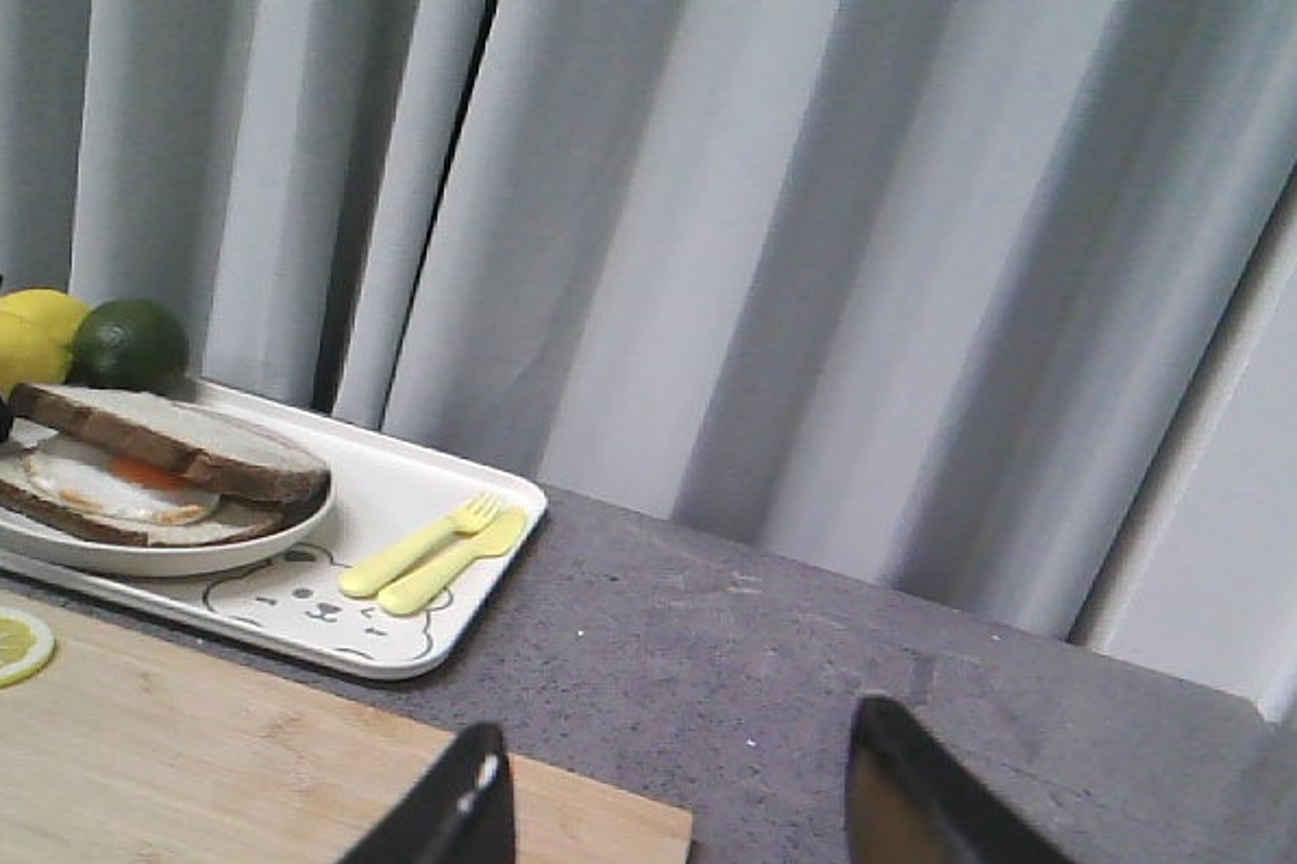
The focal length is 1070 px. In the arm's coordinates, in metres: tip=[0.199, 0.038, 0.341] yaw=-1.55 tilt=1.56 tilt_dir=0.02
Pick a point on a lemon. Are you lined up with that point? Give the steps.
Lemon: pixel (14, 640)
Going straight down, the gripper lands: below the image
Error right in the image: about -0.233 m
Error up in the image: about 0.287 m
Image right, in the arm's axes = (cos(yaw), sin(yaw)) = (cos(-1.55), sin(-1.55)) = (0.021, -1.000)
Image up, in the arm's axes = (-sin(yaw), cos(yaw)) = (1.000, 0.021)
Move = error right * image right + error up * image up = -0.233 * (0.021, -1.000) + 0.287 * (1.000, 0.021) = (0.282, 0.239) m
Target = tip + move = (0.199, 0.038) + (0.282, 0.239) = (0.481, 0.277) m
Length of the move = sqrt(0.282^2 + 0.239^2) = 0.370 m
Lined up (within 0.02 m)? 0.370 >= 0.02, so no
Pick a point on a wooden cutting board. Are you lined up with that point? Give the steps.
Wooden cutting board: pixel (168, 788)
Going straight down, the gripper lands: below the image
Error right in the image: about -0.145 m
Error up in the image: about 0.229 m
Image right, in the arm's axes = (cos(yaw), sin(yaw)) = (cos(-1.55), sin(-1.55)) = (0.021, -1.000)
Image up, in the arm's axes = (-sin(yaw), cos(yaw)) = (1.000, 0.021)
Move = error right * image right + error up * image up = -0.145 * (0.021, -1.000) + 0.229 * (1.000, 0.021) = (0.226, 0.150) m
Target = tip + move = (0.199, 0.038) + (0.226, 0.150) = (0.425, 0.188) m
Length of the move = sqrt(0.226^2 + 0.150^2) = 0.271 m
Lined up (within 0.02 m)? 0.271 >= 0.02, so no
